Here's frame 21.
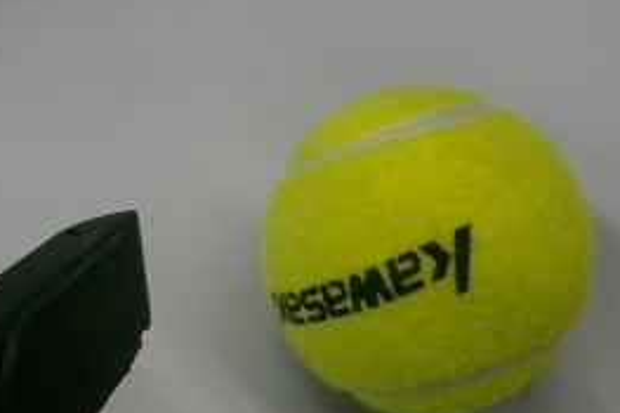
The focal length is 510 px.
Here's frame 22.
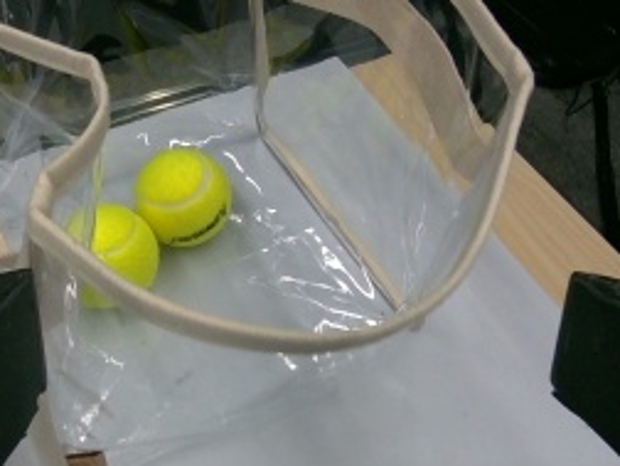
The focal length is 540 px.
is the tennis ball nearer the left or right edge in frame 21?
Right.
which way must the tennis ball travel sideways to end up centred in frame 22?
Right.
